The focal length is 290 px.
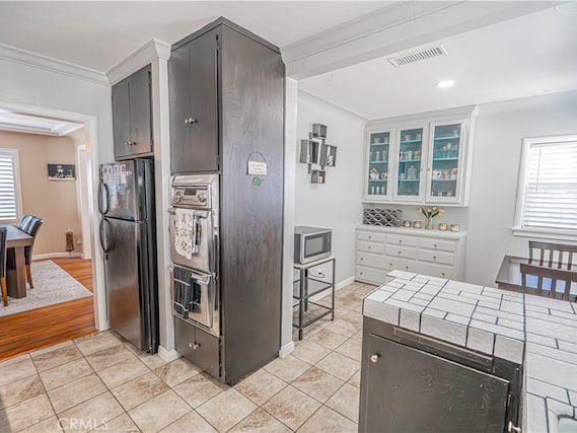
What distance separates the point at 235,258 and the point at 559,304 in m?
1.75

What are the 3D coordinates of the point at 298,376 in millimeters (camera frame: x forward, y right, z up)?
(2267, 77, -1259)

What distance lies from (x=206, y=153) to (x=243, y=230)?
23.8 inches

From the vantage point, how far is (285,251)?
97.5 inches

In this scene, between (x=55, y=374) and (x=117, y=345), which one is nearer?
(x=55, y=374)

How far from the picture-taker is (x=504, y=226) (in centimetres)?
370

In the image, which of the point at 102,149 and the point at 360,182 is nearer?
the point at 102,149

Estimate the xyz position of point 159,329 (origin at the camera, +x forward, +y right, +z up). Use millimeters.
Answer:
(2489, -1121, -977)

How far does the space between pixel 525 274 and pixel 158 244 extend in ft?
9.37

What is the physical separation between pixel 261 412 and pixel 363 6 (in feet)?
8.50

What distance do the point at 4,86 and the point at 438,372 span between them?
3.48m

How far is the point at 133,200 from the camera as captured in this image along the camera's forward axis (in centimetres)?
233

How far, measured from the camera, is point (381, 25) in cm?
177

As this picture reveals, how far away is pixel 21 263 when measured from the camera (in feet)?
12.0

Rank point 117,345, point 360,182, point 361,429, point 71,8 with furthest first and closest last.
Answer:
point 360,182 → point 117,345 → point 71,8 → point 361,429

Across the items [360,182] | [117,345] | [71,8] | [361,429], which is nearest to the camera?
[361,429]

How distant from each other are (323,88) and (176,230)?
2151 mm

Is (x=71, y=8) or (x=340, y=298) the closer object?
(x=71, y=8)

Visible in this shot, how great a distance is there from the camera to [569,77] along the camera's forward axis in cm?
276

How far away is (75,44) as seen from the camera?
2.18 metres

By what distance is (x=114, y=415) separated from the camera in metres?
1.81

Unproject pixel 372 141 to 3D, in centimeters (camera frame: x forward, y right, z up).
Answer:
(448, 130, 116)

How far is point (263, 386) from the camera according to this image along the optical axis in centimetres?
213
